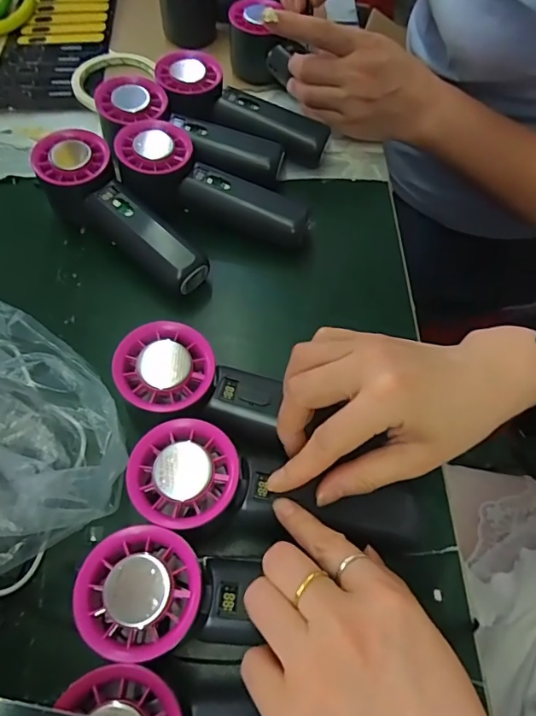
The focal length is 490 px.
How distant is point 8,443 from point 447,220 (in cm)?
51.5

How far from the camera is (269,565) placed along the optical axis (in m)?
0.21

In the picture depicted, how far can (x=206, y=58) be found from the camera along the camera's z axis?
42.1cm

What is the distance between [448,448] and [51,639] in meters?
0.23

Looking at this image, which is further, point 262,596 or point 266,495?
point 266,495

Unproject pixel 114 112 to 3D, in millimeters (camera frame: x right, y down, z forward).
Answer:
(-124, -198, 393)

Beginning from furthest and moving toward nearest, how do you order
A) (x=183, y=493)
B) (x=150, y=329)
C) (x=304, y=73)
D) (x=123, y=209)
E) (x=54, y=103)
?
(x=54, y=103), (x=304, y=73), (x=123, y=209), (x=150, y=329), (x=183, y=493)

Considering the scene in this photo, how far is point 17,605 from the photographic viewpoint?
10.54 inches

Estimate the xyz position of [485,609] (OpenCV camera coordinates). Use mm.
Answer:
(135, 156, 302)

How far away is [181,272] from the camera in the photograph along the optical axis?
34.9 centimetres

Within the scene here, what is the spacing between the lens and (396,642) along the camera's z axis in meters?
0.18

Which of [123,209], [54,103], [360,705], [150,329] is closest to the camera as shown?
[360,705]

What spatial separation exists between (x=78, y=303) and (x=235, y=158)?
0.577ft

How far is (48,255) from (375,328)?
0.877ft

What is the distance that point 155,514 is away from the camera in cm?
24.4

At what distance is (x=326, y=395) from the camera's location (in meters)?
0.25

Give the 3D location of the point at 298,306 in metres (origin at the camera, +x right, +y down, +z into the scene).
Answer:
(0.023, -0.040, 0.375)

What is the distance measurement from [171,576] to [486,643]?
19.8 cm

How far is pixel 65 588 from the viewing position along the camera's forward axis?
0.911 ft

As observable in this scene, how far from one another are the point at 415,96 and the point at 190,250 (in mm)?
234

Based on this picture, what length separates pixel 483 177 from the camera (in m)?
0.43

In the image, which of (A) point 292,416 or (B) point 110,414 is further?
(B) point 110,414

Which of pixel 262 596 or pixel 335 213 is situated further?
pixel 335 213
